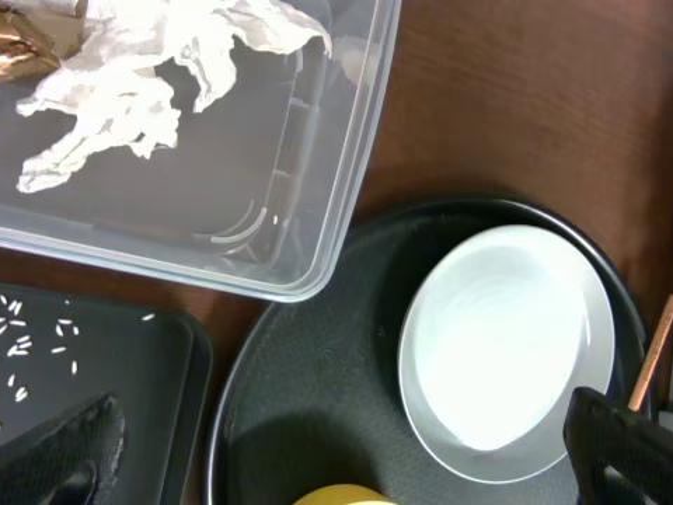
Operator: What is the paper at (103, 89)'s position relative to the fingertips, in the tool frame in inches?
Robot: The TCP reaches the paper at (103, 89) after a tool-frame translation of 4.8in to the left, 1.8in up and 6.7in forward.
